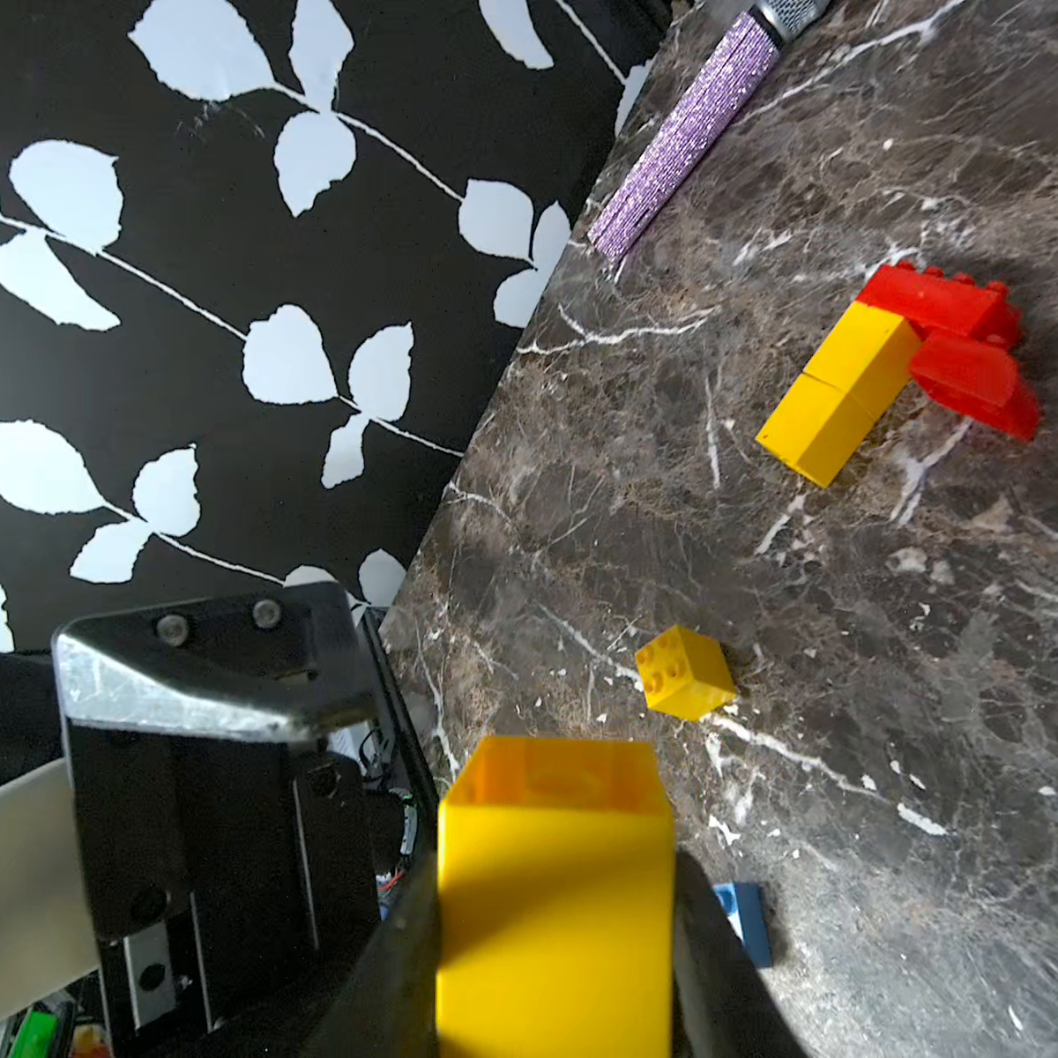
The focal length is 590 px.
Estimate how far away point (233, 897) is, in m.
0.157
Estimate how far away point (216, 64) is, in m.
0.516
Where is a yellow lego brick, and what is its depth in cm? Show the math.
Location: (555, 857)
Edges: (439, 896), (672, 900)
Size in pixels = √((672 - 439)² + (900 - 896)²) = 233 px
Actual size ≈ 3.2 cm
Depth = focal length × actual size / size in pixels = 590 × 3.2 / 233 = 8.1 cm
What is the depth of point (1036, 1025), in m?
0.195
